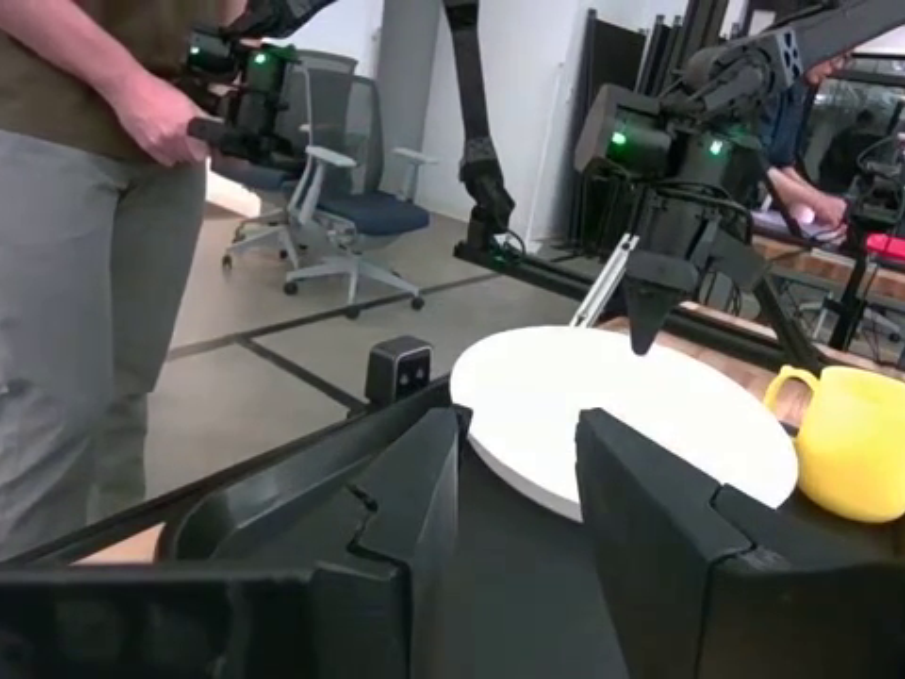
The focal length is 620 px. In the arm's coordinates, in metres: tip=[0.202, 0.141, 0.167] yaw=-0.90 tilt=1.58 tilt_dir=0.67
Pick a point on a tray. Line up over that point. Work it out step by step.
Tray: at (249, 510)
Going straight down, the gripper lands: below the image
Error right in the image ≈ -0.113 m
Error up in the image ≈ 0.187 m
Image right, in the arm's axes = (cos(yaw), sin(yaw)) = (cos(-0.90), sin(-0.90)) = (0.622, -0.783)
Image up, in the arm's axes = (-sin(yaw), cos(yaw)) = (0.783, 0.622)
Move = error right × image right + error up × image up = -0.113 × (0.622, -0.783) + 0.187 × (0.783, 0.622) = (0.076, 0.205) m
Goal = tip + move = (0.202, 0.141) + (0.076, 0.205) = (0.278, 0.346) m
Length of the move = √(0.076² + 0.205²) = 0.219 m
Already lined up (within 0.02 m)? 0.219 ≥ 0.02, so no
